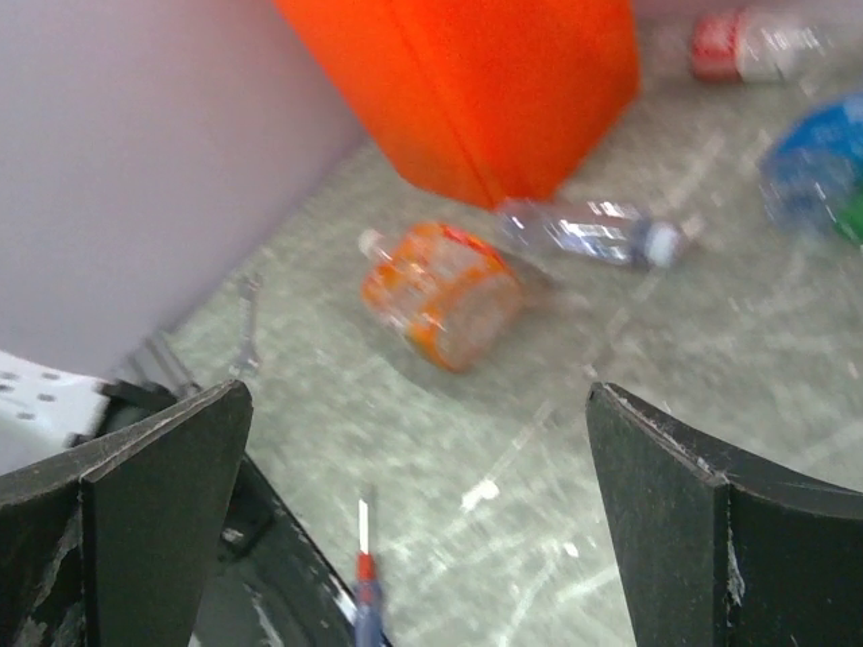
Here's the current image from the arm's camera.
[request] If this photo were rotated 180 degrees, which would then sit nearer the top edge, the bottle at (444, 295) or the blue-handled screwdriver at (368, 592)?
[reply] the blue-handled screwdriver
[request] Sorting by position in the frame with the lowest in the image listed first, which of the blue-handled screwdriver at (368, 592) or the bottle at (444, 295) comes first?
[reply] the blue-handled screwdriver
